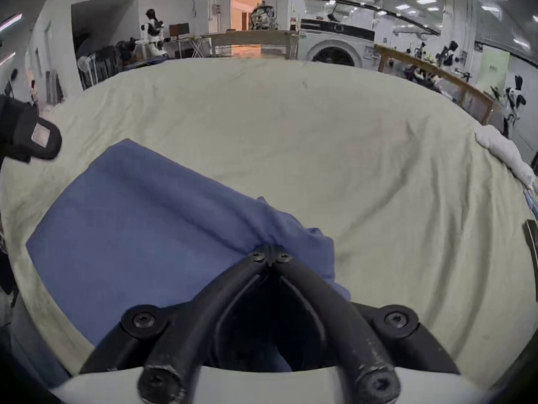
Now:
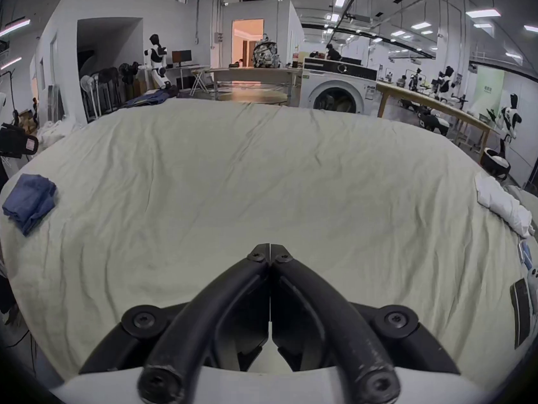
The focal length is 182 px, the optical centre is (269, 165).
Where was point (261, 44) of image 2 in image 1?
[258, 8]
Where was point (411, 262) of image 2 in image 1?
[404, 163]
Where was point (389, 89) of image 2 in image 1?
[388, 50]
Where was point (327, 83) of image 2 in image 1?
[324, 43]
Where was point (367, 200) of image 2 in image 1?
[353, 112]
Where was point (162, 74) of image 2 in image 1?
[160, 47]
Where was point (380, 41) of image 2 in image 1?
[384, 14]
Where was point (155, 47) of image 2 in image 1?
[152, 22]
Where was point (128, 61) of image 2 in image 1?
[124, 38]
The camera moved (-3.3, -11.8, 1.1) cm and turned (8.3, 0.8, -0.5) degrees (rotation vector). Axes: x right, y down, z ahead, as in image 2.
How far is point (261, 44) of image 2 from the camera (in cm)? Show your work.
Same point in image 1: (258, 8)
Lens distortion: too large to triangulate
Depth ~ 143.3 cm
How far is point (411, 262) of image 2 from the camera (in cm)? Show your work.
Same point in image 1: (404, 163)
Lens distortion: too large to triangulate
Depth ~ 19.4 cm
